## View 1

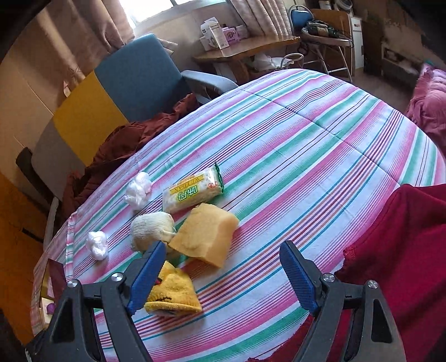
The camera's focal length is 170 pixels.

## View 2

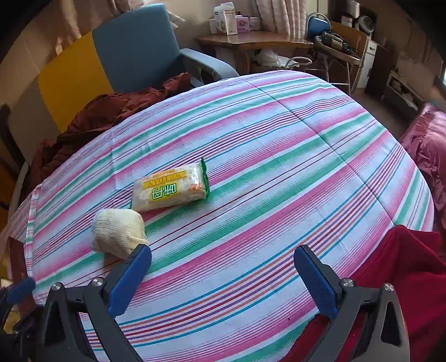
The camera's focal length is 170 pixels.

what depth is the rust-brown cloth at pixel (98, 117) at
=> ~36 cm.
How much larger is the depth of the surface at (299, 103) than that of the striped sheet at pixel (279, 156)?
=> ~6 cm.
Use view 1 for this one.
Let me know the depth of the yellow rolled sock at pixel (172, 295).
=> ~15 cm.
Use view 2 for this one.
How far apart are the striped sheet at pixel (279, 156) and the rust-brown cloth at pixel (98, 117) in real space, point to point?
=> ~49 cm.
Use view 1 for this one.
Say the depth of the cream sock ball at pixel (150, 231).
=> ~20 cm.
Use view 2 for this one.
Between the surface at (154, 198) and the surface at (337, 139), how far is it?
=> ~29 cm.
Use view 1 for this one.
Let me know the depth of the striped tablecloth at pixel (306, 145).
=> ~24 cm.
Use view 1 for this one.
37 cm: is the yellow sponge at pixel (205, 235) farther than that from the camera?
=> No.
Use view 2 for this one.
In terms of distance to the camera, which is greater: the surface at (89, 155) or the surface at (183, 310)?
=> The surface at (89, 155).
